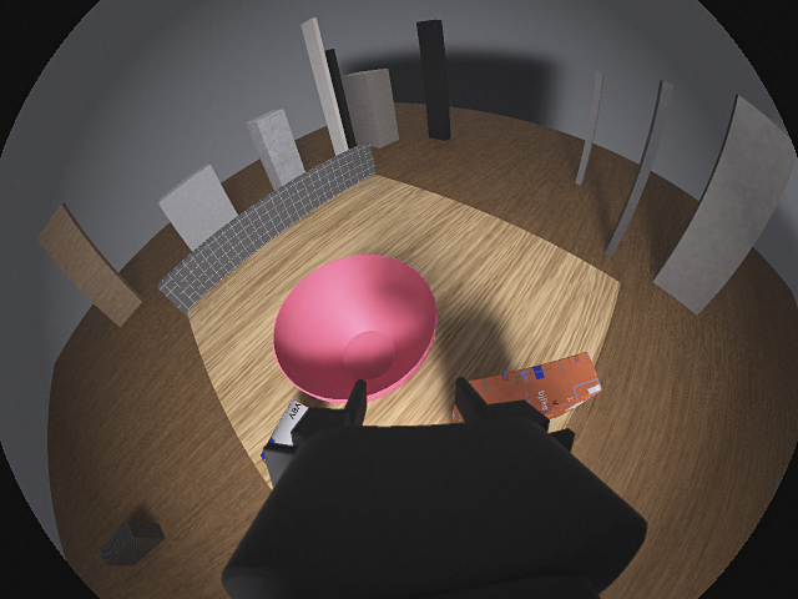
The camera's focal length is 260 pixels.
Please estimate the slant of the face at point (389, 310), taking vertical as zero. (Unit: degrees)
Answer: 39
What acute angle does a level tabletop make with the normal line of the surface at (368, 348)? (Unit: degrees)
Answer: 90
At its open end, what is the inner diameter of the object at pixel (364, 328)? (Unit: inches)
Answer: 9.7
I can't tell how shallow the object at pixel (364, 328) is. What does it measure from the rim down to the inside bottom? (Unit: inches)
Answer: 5.1
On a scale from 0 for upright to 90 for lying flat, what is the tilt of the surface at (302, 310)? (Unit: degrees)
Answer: 21
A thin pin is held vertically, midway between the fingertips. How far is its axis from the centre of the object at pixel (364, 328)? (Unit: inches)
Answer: 7.3
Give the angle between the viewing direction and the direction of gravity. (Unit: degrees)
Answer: 38
